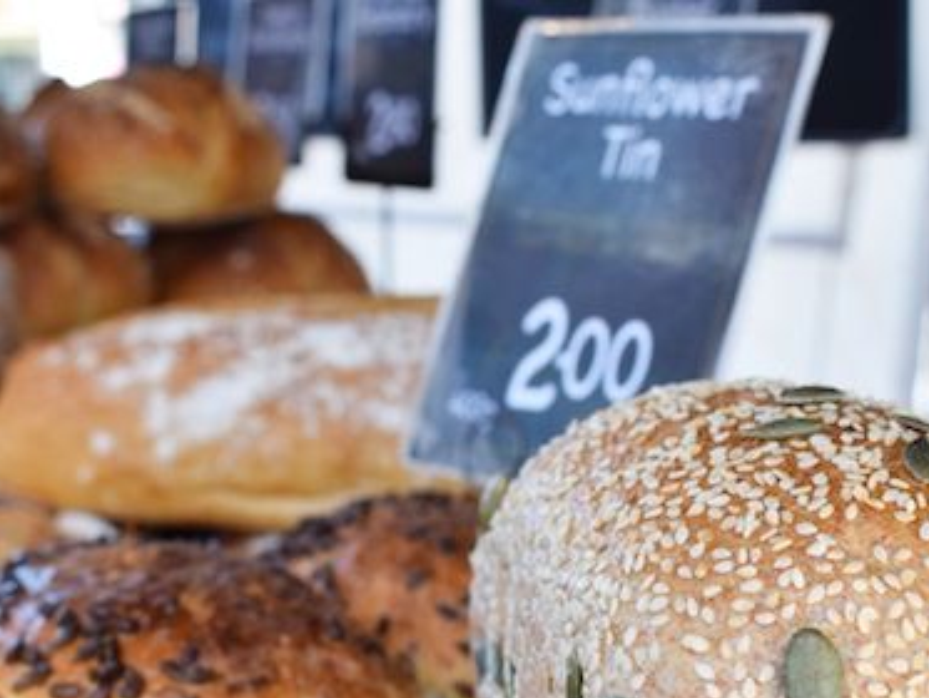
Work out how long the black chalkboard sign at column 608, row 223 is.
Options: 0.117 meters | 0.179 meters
0.117 meters
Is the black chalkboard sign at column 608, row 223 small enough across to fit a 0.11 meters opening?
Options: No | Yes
Yes
